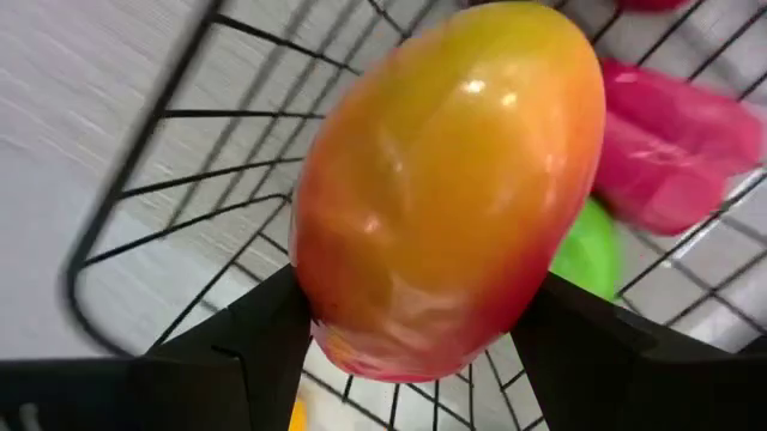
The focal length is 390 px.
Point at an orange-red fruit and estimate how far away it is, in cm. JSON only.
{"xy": [450, 180], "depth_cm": 6.4}
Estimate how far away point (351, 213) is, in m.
0.07
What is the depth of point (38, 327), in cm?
29.4
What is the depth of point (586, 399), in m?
0.07
